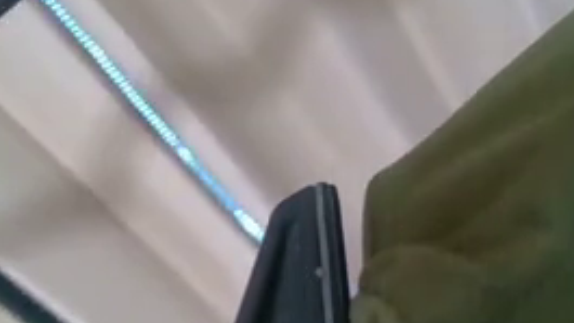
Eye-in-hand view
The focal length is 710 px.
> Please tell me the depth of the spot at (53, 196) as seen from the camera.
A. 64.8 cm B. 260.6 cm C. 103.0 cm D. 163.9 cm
A
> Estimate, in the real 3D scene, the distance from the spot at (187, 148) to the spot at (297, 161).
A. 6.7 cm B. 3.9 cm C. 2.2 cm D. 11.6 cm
D
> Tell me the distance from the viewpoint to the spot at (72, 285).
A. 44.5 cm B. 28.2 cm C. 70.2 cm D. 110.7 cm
C
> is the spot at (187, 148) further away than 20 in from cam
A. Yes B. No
A
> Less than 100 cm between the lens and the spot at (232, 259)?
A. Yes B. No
A
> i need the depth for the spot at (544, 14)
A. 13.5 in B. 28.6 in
B
